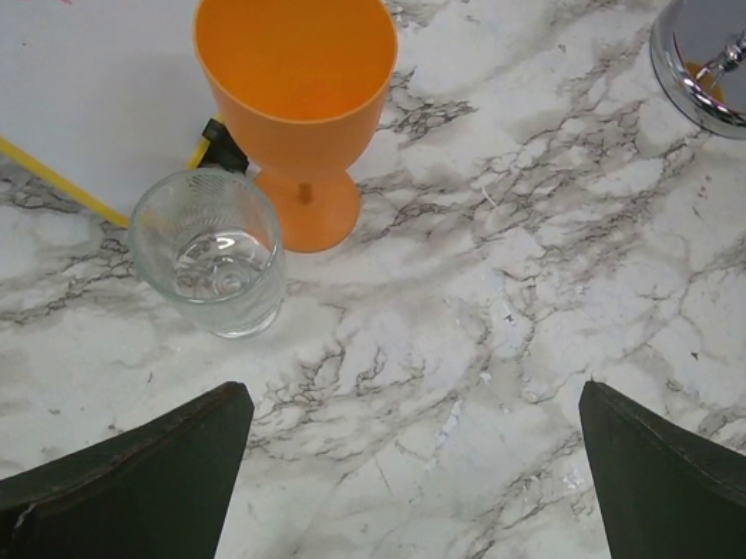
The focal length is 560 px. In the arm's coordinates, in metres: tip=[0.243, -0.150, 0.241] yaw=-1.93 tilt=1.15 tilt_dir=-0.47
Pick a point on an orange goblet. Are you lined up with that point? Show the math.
Orange goblet: at (298, 50)
Going straight down, the gripper lands at: (352, 442)
Gap right in the picture ≈ -0.044 m
Gap up in the picture ≈ 0.188 m
Picture right, in the arm's axes = (cos(yaw), sin(yaw)) = (cos(-1.93), sin(-1.93)) = (-0.352, -0.936)
Picture up, in the arm's axes = (-sin(yaw), cos(yaw)) = (0.936, -0.352)
Move = gap right × picture right + gap up × picture up = -0.044 × (-0.352, -0.936) + 0.188 × (0.936, -0.352) = (0.191, -0.025) m
New position = tip + move = (0.243, -0.150) + (0.191, -0.025) = (0.434, -0.175) m
Length of the move = √(0.191² + (-0.025)²) = 0.193 m
Lined up (within 0.02 m)? 0.193 ≥ 0.02, so no
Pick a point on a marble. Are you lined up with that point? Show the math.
Marble: at (557, 235)
Going straight down, the gripper lands at: (352, 442)
Gap right in the picture ≈ 0.150 m
Gap up in the picture ≈ 0.157 m
Picture right, in the arm's axes = (cos(yaw), sin(yaw)) = (cos(-1.93), sin(-1.93)) = (-0.352, -0.936)
Picture up, in the arm's axes = (-sin(yaw), cos(yaw)) = (0.936, -0.352)
Move = gap right × picture right + gap up × picture up = 0.150 × (-0.352, -0.936) + 0.157 × (0.936, -0.352) = (0.094, -0.196) m
New position = tip + move = (0.243, -0.150) + (0.094, -0.196) = (0.337, -0.346) m
Length of the move = √(0.094² + (-0.196)²) = 0.217 m
Lined up (within 0.02 m)? 0.217 ≥ 0.02, so no
